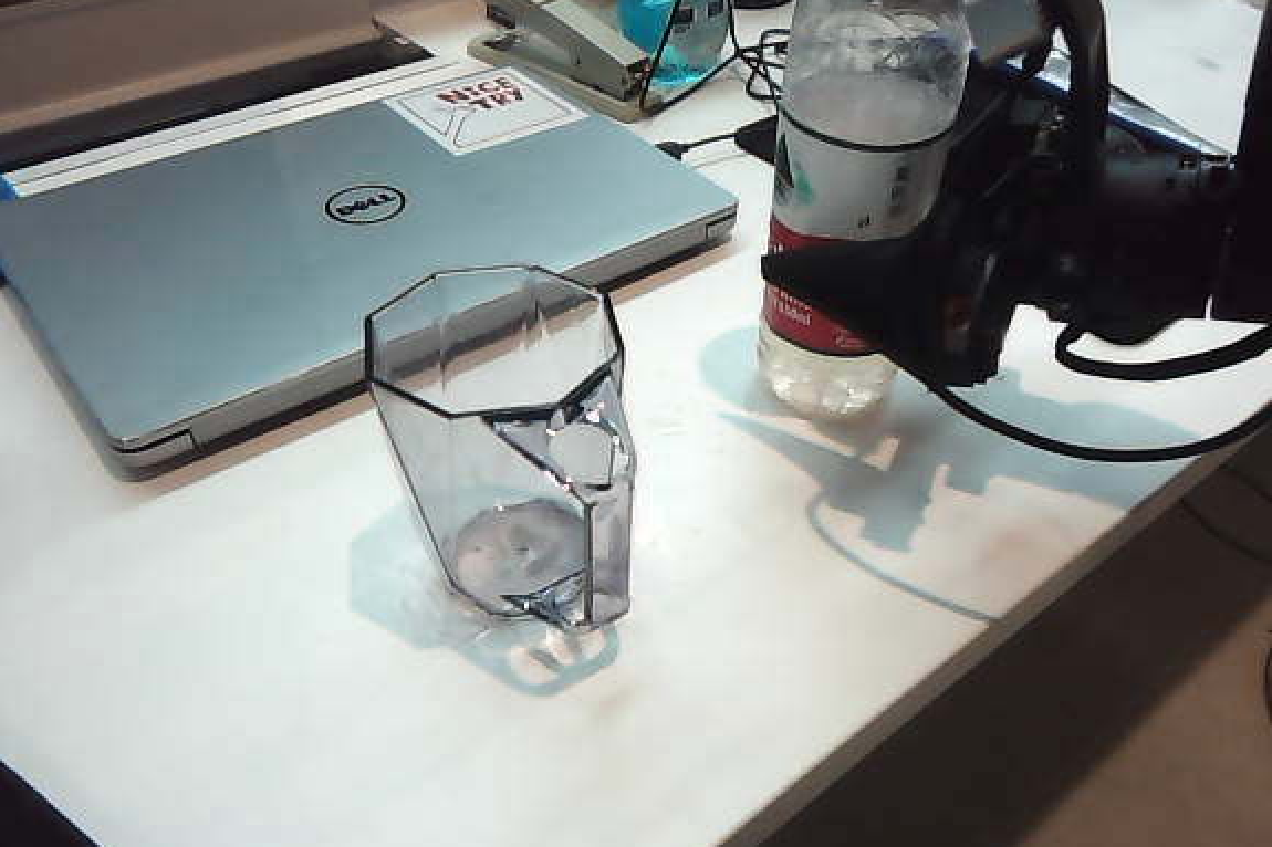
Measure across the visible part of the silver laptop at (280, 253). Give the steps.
Real size ≈ 32.0 cm
Edge pixels: (44, 351), (604, 119)
Size in the image = √((604 - 44)² + (351 - 119)²) = 606 px
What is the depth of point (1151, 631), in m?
1.313
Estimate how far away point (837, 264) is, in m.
0.361
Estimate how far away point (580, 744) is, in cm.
32.4
